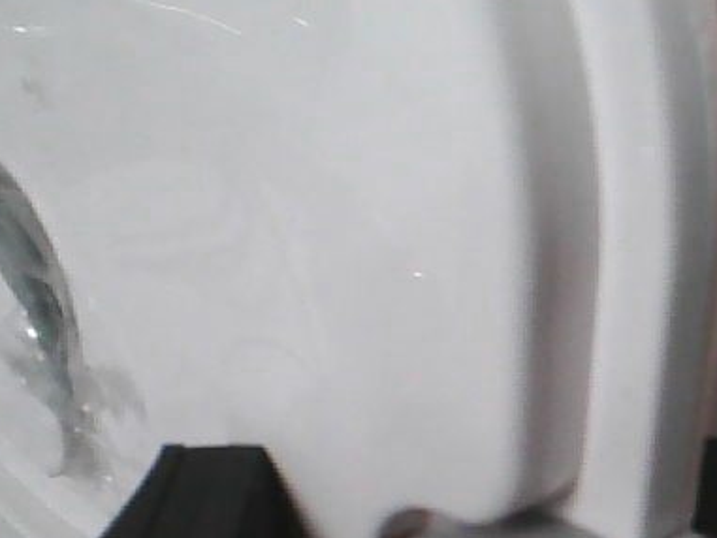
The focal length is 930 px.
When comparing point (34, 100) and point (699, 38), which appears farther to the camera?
point (34, 100)

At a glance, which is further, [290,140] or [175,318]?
[175,318]

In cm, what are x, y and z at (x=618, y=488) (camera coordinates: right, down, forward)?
(2.3, 2.0, 8.2)

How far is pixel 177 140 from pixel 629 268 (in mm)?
50

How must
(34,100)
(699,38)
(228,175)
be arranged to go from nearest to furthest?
(699,38), (228,175), (34,100)

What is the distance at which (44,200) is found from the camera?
0.429 feet

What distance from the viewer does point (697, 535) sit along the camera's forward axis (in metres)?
0.09

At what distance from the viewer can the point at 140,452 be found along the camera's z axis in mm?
132

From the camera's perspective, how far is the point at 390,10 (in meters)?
0.07

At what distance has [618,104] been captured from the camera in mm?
73

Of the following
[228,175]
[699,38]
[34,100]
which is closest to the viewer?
[699,38]

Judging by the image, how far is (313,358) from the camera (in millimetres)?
98

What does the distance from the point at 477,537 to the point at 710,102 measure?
4.4 cm

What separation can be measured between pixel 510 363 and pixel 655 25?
0.03m

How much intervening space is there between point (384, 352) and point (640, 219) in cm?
2.8

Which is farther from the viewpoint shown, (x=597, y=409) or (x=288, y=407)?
(x=288, y=407)

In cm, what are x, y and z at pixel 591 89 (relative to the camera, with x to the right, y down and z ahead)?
(1.8, -1.4, 7.3)

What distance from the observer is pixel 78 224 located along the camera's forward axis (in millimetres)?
125

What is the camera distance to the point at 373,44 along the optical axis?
78 millimetres

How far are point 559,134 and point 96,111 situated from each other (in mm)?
61

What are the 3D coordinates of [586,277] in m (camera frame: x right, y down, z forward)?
(0.019, 0.001, 0.077)

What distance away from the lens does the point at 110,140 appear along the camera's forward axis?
0.11 metres

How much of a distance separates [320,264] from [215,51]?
0.075ft
